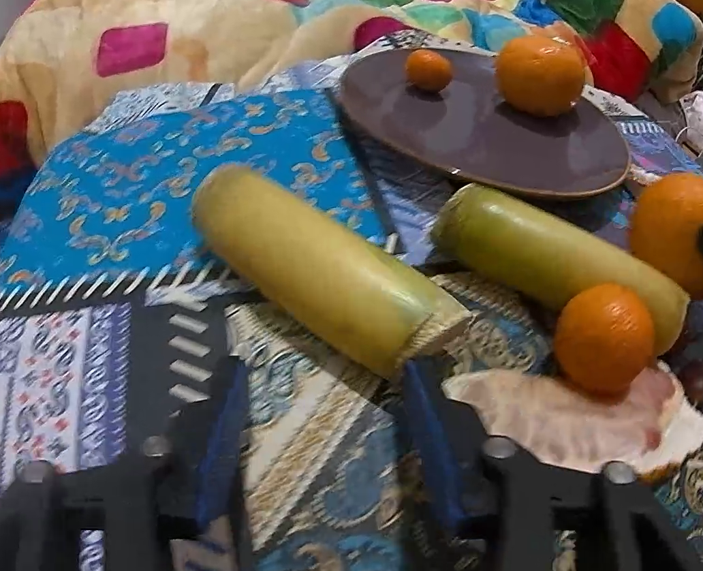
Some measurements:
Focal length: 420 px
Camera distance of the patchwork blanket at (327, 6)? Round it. About 40 cm.
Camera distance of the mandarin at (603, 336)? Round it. About 11 cm.
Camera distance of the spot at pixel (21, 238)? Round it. About 17 cm.
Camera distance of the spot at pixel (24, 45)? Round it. About 37 cm.
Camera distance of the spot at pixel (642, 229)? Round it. About 15 cm.
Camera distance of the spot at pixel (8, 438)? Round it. About 11 cm.
